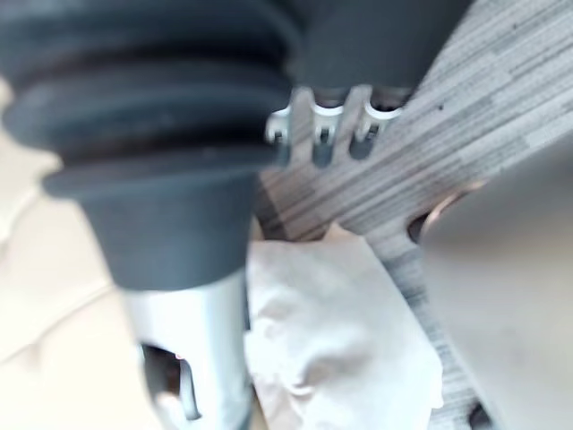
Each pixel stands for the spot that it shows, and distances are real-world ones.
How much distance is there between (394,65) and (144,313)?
0.099 m

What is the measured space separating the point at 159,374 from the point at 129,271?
0.032m

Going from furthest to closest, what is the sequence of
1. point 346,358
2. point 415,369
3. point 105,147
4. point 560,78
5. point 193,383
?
point 560,78
point 415,369
point 346,358
point 193,383
point 105,147

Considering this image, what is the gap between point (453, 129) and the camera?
52.4cm

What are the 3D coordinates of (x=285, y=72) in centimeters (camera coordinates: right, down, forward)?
(0.1, -3.5, 6.2)

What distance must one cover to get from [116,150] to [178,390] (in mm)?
66

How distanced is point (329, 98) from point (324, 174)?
1.716ft

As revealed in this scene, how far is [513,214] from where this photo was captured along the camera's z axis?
141 mm

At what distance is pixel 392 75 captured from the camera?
8.4 cm

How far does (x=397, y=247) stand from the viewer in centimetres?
55.0

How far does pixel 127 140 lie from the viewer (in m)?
0.051

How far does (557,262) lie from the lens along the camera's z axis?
4.63 inches

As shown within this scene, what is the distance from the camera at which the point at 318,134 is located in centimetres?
14.8

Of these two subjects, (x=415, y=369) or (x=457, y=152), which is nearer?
(x=415, y=369)

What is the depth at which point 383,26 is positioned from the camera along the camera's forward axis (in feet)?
0.215

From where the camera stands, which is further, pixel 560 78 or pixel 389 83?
pixel 560 78

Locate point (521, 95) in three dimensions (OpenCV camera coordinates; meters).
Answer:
(0.437, -0.234, 0.482)
